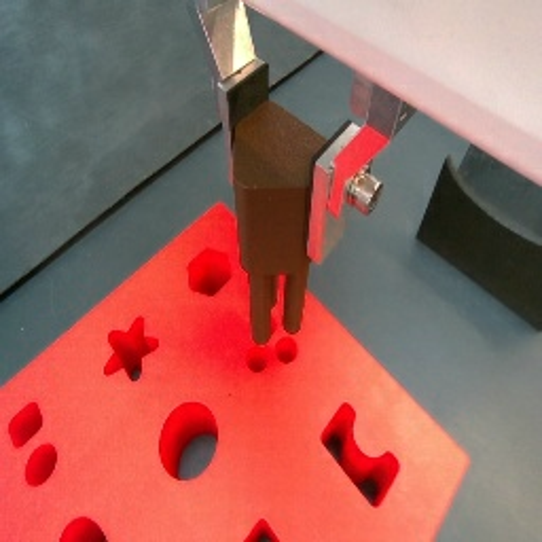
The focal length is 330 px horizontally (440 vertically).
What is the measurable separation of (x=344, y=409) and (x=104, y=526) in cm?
14.6

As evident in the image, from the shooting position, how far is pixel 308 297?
0.242 meters

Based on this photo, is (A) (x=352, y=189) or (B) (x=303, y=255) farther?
(B) (x=303, y=255)

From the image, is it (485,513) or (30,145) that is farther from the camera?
(30,145)

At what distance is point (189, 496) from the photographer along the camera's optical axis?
0.184 m

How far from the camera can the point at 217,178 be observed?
1.243ft

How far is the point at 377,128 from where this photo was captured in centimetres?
9.6

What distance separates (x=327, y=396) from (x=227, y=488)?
0.072 metres

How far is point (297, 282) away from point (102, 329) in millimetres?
153

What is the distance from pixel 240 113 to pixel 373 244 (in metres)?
0.232

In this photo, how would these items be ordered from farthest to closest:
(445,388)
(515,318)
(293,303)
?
(515,318)
(445,388)
(293,303)

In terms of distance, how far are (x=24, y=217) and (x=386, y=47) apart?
0.352 m

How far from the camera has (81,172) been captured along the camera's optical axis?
33.6 cm

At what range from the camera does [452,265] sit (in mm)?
314

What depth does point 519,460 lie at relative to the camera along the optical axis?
0.233 m

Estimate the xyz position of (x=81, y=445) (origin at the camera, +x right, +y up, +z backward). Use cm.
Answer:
(-11.1, -7.9, -19.7)

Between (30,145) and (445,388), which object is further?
(30,145)

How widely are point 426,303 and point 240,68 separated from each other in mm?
242

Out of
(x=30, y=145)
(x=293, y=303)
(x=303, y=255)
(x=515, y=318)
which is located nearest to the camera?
(x=303, y=255)

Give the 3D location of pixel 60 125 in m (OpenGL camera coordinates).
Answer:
(-0.203, 0.108, -0.325)

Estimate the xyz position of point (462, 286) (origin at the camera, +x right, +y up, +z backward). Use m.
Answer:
(0.183, -0.011, -0.303)

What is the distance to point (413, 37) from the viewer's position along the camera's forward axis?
6.5cm

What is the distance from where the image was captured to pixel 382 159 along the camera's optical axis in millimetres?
387
